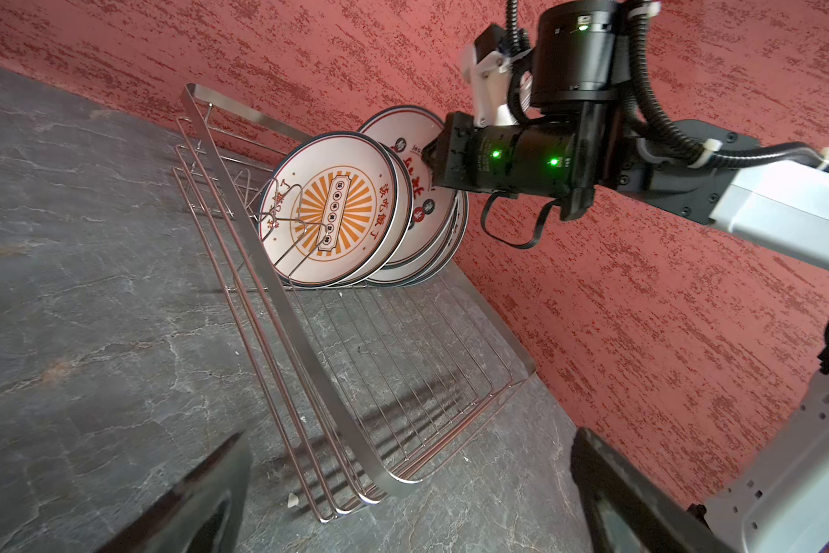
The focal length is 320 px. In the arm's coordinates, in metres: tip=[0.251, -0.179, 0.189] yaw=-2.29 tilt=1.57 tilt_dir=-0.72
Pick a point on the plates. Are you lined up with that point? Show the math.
Plates: pixel (353, 217)
Where the gripper would land if lowered straight down: below the picture
Gap right in the picture ≈ -0.028 m
Gap up in the picture ≈ 0.288 m
Picture right, in the arm's axes = (cos(yaw), sin(yaw)) = (cos(-2.29), sin(-2.29)) = (-0.659, -0.752)
Picture up, in the arm's axes = (-sin(yaw), cos(yaw)) = (0.752, -0.659)
Move = gap right × picture right + gap up × picture up = -0.028 × (-0.659, -0.752) + 0.288 × (0.752, -0.659) = (0.235, -0.169) m
New position = tip + move = (0.251, -0.179) + (0.235, -0.169) = (0.486, -0.348) m
Distance to move = √(0.235² + (-0.169)²) = 0.289 m
Lined up (within 0.02 m)? 0.289 ≥ 0.02, so no
